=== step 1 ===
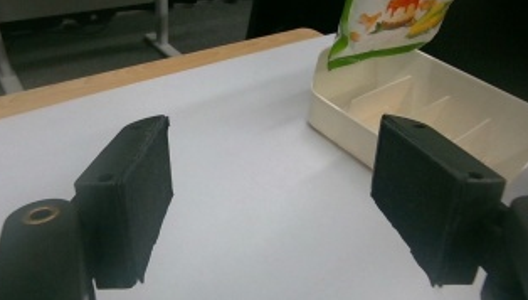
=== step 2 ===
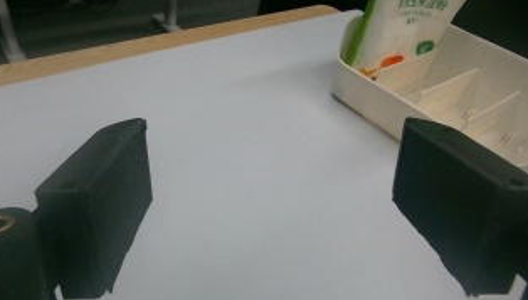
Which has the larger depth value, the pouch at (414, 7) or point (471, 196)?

the pouch at (414, 7)

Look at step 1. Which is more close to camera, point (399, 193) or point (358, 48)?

point (399, 193)

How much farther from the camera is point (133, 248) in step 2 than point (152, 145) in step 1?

16.6 cm

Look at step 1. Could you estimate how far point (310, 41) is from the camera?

approximately 68.6 cm

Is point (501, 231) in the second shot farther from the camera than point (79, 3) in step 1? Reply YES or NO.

NO

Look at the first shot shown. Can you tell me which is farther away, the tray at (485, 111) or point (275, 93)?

point (275, 93)

